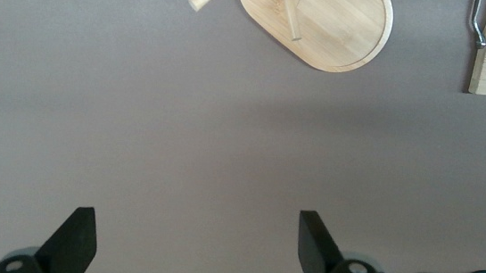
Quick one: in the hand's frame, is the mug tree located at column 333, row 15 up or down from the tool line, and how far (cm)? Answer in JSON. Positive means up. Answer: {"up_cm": 14.5}
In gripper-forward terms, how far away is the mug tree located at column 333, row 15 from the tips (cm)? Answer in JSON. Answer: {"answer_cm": 30.5}
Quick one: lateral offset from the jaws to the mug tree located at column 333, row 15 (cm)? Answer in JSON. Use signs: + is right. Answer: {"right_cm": 16.0}
